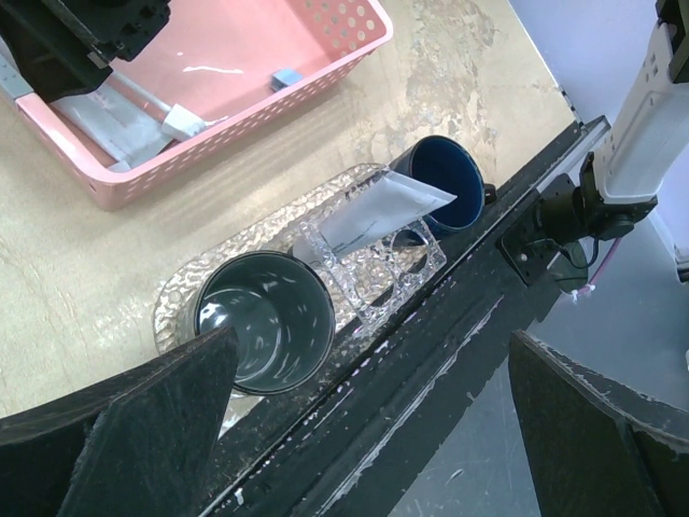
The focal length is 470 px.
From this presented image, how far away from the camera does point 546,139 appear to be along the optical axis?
65.3 centimetres

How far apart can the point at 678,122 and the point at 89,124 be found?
0.432 meters

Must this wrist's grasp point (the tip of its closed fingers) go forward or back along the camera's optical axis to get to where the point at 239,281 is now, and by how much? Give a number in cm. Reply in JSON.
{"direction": "forward", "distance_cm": 19.3}

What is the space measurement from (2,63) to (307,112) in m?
0.244

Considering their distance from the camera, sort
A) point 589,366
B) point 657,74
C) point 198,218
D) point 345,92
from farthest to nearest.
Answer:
point 589,366 → point 345,92 → point 198,218 → point 657,74

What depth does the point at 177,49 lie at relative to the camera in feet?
1.344

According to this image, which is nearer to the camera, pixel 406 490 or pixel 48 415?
pixel 48 415

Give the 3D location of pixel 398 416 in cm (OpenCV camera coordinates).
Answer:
(5.0, 14.3, 41.8)

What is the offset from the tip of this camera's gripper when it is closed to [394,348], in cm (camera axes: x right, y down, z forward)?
(3.9, 6.0, 28.9)

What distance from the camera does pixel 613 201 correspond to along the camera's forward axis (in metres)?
0.444

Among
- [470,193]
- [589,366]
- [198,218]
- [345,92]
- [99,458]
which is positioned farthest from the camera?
[589,366]

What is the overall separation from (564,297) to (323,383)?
35.2cm

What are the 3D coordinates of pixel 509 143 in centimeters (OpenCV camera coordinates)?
(22.3, -15.5, 60.7)

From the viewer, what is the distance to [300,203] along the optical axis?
430mm

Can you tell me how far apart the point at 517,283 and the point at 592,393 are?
0.478 metres

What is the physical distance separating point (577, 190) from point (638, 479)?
1.727ft

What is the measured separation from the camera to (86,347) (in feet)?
1.074

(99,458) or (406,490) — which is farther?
(406,490)

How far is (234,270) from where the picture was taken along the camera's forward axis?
1.026 feet

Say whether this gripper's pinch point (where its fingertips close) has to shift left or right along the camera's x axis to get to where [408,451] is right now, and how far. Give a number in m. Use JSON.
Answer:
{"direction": "right", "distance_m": 0.049}

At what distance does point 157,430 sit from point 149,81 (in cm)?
35.9

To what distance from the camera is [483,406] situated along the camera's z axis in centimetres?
46.5

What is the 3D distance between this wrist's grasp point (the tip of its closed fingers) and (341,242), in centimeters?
18.2

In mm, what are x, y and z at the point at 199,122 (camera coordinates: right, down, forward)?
(-109, -103, 366)

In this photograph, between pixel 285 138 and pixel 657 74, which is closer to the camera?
pixel 657 74

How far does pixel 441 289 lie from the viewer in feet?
1.584

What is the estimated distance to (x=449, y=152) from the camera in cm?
42.6
